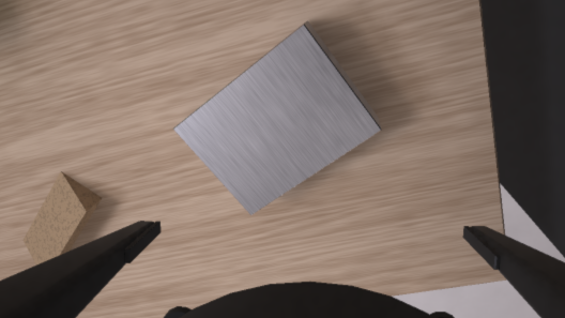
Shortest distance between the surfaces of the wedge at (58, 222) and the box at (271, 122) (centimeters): 12.8
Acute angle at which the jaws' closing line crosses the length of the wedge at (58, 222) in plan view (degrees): 53
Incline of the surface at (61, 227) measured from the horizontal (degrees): 28
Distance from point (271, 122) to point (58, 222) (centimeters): 24.2
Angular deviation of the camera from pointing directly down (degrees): 25
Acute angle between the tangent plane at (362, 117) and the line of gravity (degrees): 89
